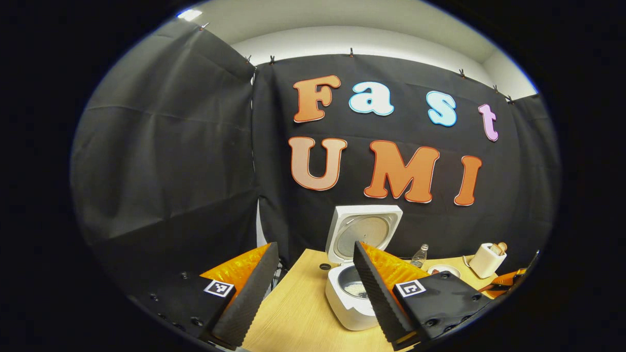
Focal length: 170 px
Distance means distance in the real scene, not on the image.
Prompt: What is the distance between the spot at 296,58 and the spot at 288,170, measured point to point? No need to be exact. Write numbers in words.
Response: Eight hundred ninety-two millimetres

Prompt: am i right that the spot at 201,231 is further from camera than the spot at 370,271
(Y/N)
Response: Y

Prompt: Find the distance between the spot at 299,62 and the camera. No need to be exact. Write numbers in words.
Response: Eight hundred forty-nine millimetres

